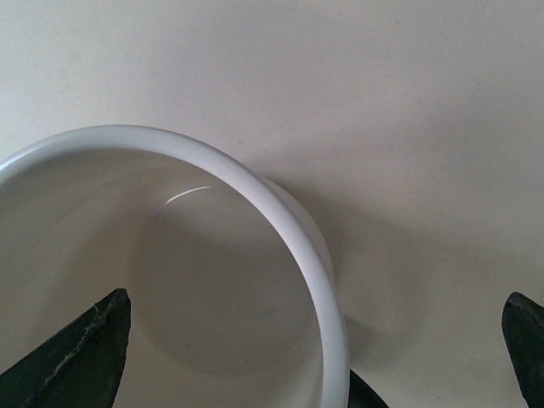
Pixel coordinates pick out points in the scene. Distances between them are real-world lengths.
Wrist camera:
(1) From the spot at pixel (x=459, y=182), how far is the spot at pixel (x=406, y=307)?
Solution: 0.050 m
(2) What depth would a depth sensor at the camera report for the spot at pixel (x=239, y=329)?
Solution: 0.173 m
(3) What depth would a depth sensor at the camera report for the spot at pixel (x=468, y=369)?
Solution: 0.162 m
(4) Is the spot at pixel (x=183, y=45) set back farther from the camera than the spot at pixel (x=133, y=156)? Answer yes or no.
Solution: yes
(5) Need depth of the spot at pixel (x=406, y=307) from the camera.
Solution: 0.166 m
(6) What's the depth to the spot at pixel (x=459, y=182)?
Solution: 0.165 m
